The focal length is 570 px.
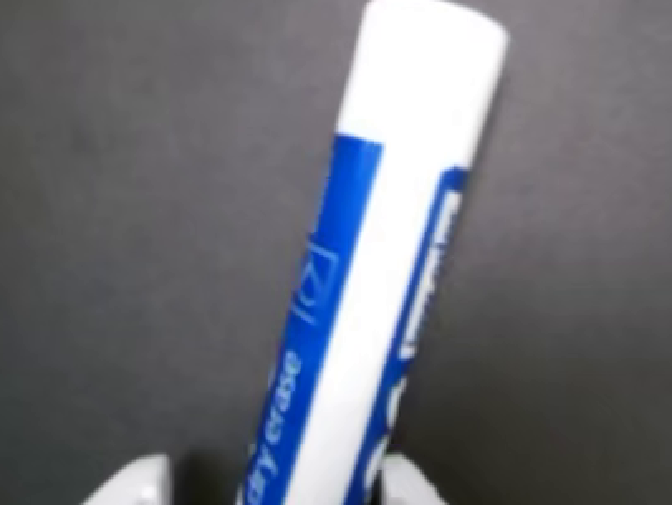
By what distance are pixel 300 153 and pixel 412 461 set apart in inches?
1.84

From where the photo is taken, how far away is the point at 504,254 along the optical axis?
3.07 inches

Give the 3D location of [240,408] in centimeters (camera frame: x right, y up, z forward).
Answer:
(-1.4, -2.3, 8.8)

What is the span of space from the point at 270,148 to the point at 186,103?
15 mm

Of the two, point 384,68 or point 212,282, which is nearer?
point 384,68

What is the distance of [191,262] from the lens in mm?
87

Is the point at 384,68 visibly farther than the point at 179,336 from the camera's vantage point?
No

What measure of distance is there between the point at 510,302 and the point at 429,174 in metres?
0.025

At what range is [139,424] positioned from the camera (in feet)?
0.301

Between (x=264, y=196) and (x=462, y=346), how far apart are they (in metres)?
0.035

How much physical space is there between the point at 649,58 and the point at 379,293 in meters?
0.046

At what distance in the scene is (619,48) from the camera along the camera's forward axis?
7.2cm

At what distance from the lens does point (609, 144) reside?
0.074 m

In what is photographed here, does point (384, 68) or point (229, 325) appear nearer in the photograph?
point (384, 68)

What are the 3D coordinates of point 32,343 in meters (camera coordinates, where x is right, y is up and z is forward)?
(-0.048, -0.014, 0.094)

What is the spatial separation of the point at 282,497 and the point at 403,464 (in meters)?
0.016

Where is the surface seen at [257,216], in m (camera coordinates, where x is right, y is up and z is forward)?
(-0.012, 0.005, 0.084)

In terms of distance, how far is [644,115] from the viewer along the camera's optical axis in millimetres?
73

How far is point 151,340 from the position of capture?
3.53 inches

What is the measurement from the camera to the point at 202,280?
87 mm

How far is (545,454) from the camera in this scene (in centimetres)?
8.0
